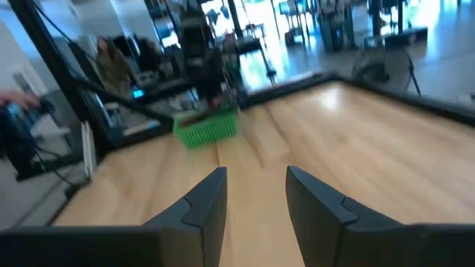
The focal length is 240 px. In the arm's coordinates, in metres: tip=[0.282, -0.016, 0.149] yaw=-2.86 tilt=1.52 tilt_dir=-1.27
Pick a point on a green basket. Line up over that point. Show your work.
Green basket: at (217, 128)
Going straight down, the gripper lands: below the image
Gap right in the image ≈ -0.088 m
Gap up in the image ≈ 0.408 m
Image right, in the arm's axes = (cos(yaw), sin(yaw)) = (cos(-2.86), sin(-2.86)) = (-0.961, -0.278)
Image up, in the arm's axes = (-sin(yaw), cos(yaw)) = (0.278, -0.961)
Move = gap right × image right + gap up × image up = -0.088 × (-0.961, -0.278) + 0.408 × (0.278, -0.961) = (0.198, -0.368) m
Target = tip + move = (0.282, -0.016) + (0.198, -0.368) = (0.480, -0.384) m
Distance to move = √(0.198² + (-0.368)²) = 0.418 m
Lined up before moving (within 0.02 m)? 0.418 ≥ 0.02, so no
